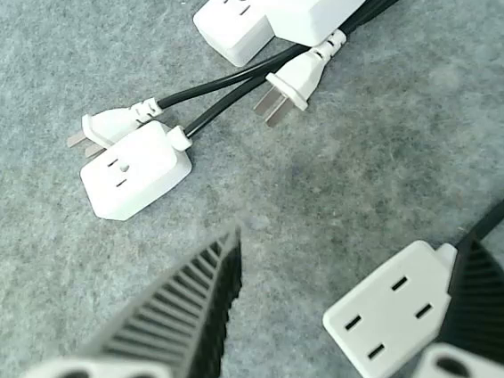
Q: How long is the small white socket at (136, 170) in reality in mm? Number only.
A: 55
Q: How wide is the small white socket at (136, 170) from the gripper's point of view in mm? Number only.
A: 33
